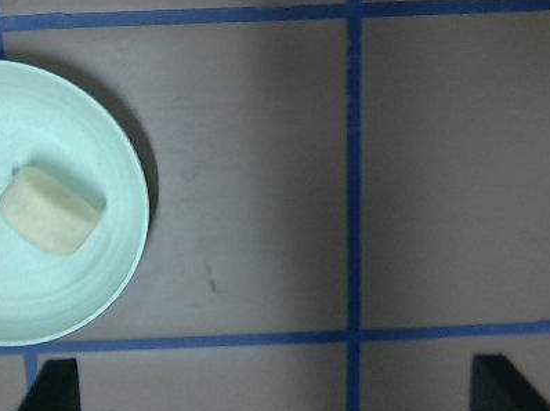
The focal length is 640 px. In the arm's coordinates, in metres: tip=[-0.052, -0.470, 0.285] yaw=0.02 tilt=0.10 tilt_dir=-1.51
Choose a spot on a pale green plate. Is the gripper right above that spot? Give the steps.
Pale green plate: pixel (0, 113)
Spot straight below the gripper: (237, 141)
Offset right in the image ~ -0.162 m
Offset up in the image ~ 0.022 m
Image right, in the arm's axes = (cos(yaw), sin(yaw)) = (cos(0.02), sin(0.02)) = (1.000, 0.020)
Image up, in the arm's axes = (-sin(yaw), cos(yaw)) = (-0.020, 1.000)
Move = offset right * image right + offset up * image up = -0.162 * (1.000, 0.020) + 0.022 * (-0.020, 1.000) = (-0.162, 0.019) m
Goal = tip + move = (-0.052, -0.470) + (-0.162, 0.019) = (-0.214, -0.451) m
Distance to move = sqrt((-0.162)**2 + 0.019**2) = 0.163 m
Lined up (within 0.02 m)? 0.163 >= 0.02, so no
